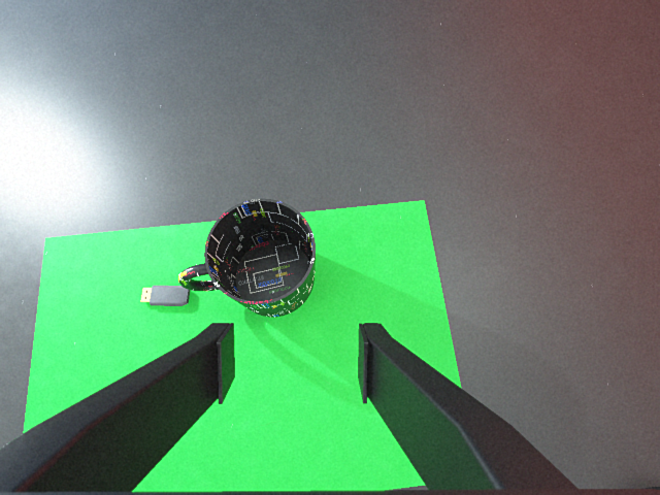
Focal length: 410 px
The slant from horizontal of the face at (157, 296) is 0 degrees.
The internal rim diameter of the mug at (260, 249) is 84 millimeters.
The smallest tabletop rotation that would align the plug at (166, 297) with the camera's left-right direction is 2 degrees.
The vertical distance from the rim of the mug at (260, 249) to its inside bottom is 87 millimeters.
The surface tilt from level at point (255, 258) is 0 degrees.
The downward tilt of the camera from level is 72 degrees.
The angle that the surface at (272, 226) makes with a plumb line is 2 degrees.
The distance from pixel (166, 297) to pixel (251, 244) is 96 millimeters.
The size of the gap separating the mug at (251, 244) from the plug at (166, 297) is 25 millimeters.
